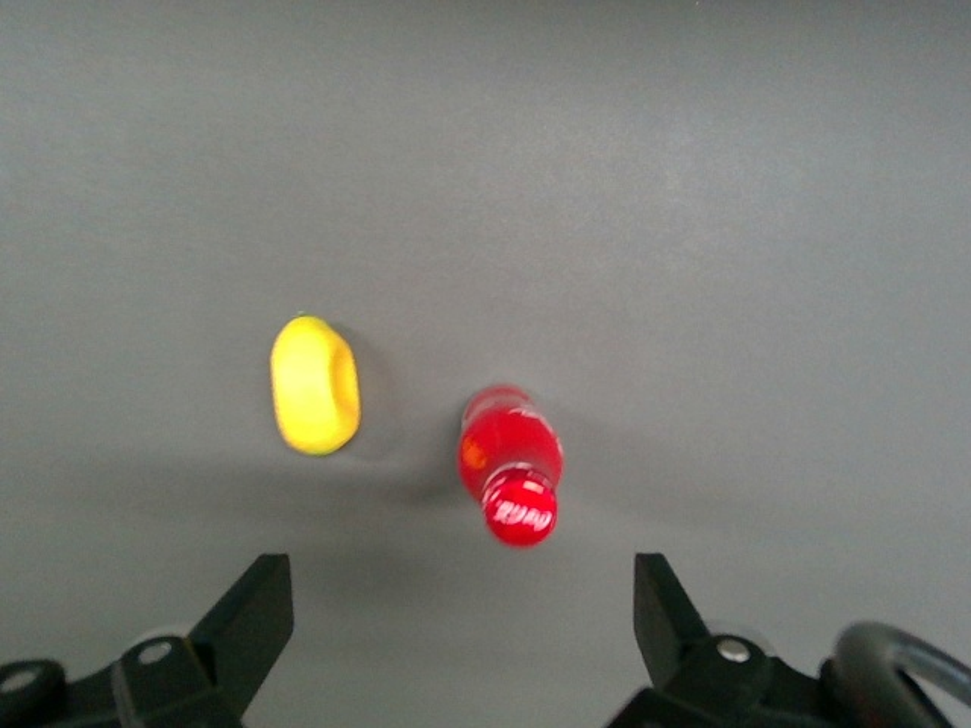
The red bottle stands 185 millimeters high.
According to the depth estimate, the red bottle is 230 millimeters from the camera.
